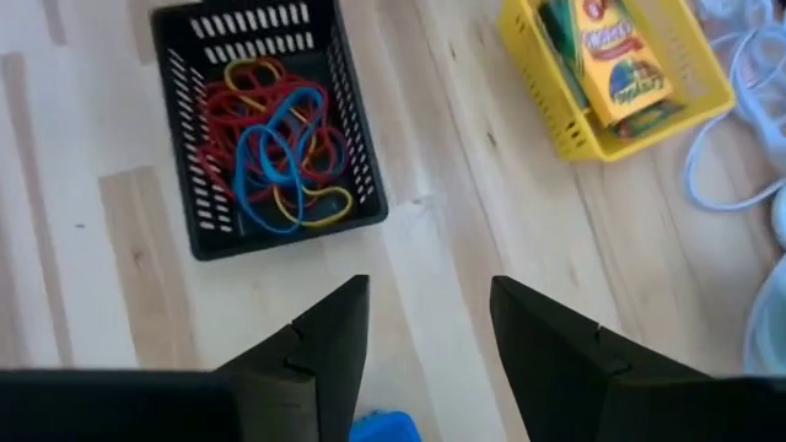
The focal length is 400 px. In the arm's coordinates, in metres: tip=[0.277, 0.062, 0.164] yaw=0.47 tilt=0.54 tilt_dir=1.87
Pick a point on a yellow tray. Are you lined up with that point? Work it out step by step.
Yellow tray: at (585, 141)
Spot straight below the gripper: (382, 292)
Offset right in the picture ~ 0.130 m
Offset up in the picture ~ 0.099 m
Picture right, in the arm's axes = (cos(yaw), sin(yaw)) = (cos(0.47), sin(0.47)) = (0.892, 0.453)
Picture up, in the arm's axes = (-sin(yaw), cos(yaw)) = (-0.453, 0.892)
Move = offset right * picture right + offset up * picture up = 0.130 * (0.892, 0.453) + 0.099 * (-0.453, 0.892) = (0.071, 0.147) m
New position = tip + move = (0.277, 0.062) + (0.071, 0.147) = (0.348, 0.209) m
Distance to move = sqrt(0.071**2 + 0.147**2) = 0.163 m
Lined up (within 0.02 m)? 0.163 >= 0.02, so no
